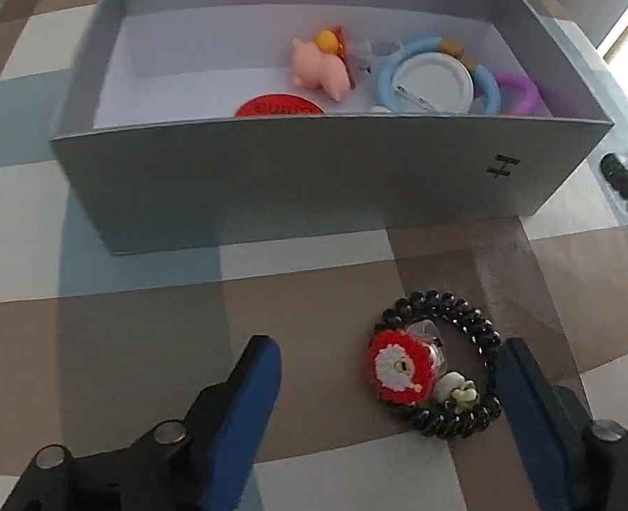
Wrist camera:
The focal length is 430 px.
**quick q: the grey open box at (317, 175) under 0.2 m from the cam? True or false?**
true

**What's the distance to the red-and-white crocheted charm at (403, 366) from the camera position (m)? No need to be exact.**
0.12 m

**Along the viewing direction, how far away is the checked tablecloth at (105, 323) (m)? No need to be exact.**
0.14 m

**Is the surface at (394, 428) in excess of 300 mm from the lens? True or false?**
false

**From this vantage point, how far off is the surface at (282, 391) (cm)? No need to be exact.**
14 cm

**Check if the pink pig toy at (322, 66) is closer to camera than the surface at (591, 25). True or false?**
true

